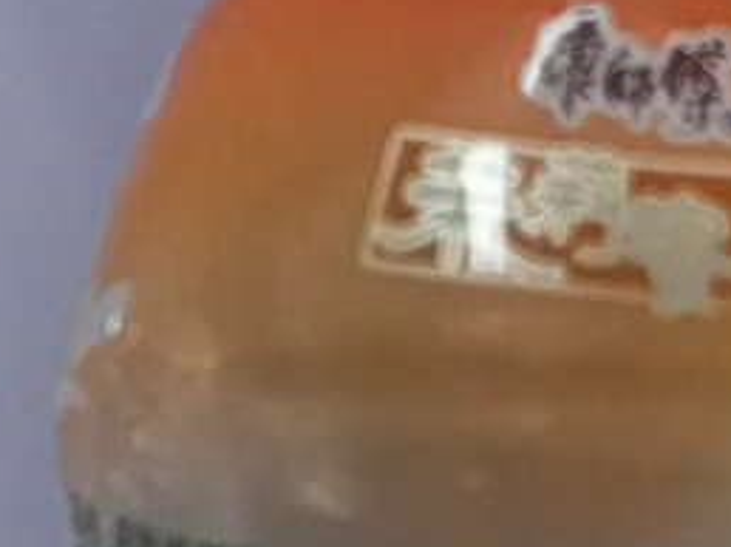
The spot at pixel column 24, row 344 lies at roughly 0.643 m from the camera.
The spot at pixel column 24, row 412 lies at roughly 0.636 m from the camera.
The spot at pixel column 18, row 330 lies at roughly 0.641 m from the camera.
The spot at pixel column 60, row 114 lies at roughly 0.679 m from the camera.
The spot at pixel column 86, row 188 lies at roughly 0.683 m from the camera.
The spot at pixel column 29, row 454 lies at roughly 0.635 m from the camera.
